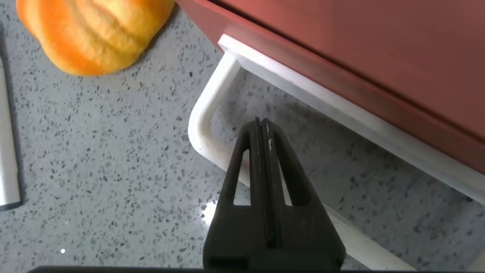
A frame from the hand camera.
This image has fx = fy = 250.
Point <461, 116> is 8.0 cm above the counter.
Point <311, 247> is 9.0 cm above the counter.
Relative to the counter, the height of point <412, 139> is 6.4 cm.
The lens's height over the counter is 15.6 cm.
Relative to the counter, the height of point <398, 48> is 7.9 cm.
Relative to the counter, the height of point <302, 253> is 9.4 cm.
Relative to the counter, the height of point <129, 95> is 0.0 cm.
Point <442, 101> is 7.9 cm above the counter.
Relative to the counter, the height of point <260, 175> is 7.0 cm.
